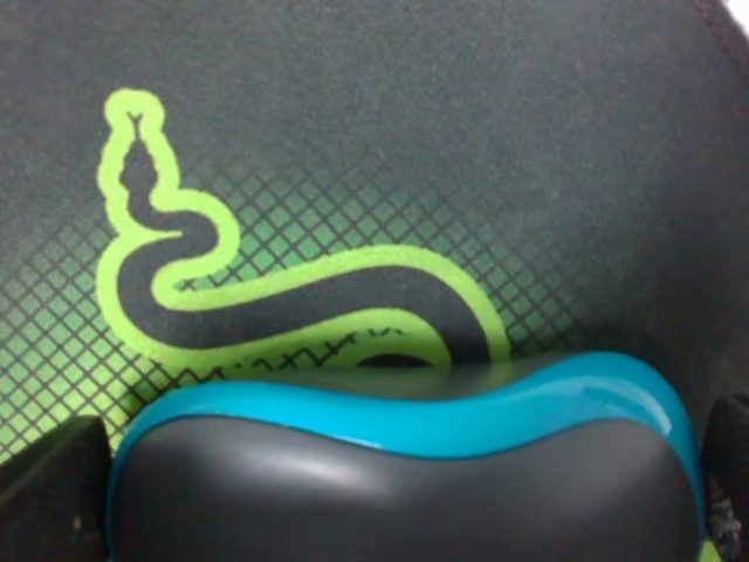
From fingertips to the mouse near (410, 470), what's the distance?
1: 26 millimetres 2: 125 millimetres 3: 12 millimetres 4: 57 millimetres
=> 1
